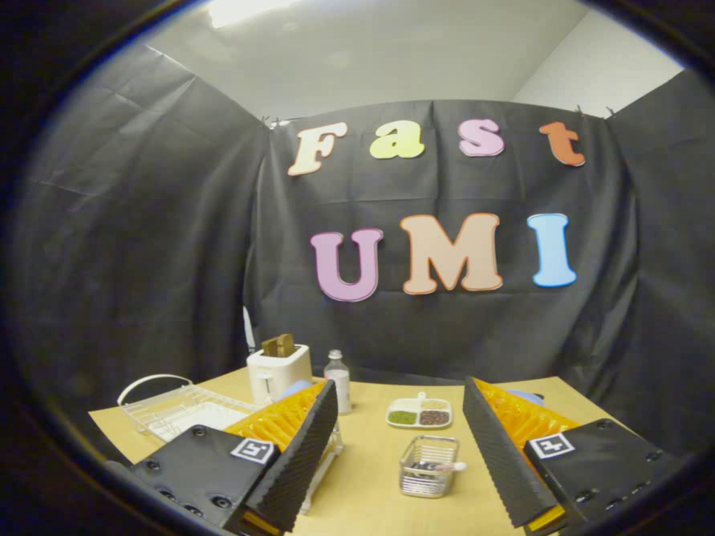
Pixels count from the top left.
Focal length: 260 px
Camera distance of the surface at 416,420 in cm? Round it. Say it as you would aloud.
Forty-nine centimetres.

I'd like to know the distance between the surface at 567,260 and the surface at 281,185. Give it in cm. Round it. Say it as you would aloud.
One hundred twenty-two centimetres.

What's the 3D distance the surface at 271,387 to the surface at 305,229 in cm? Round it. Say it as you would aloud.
Seventy-three centimetres.

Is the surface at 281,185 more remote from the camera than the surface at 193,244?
Yes.

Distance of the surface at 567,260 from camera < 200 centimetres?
Yes.

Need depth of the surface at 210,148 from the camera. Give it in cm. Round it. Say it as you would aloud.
Eighty-six centimetres.

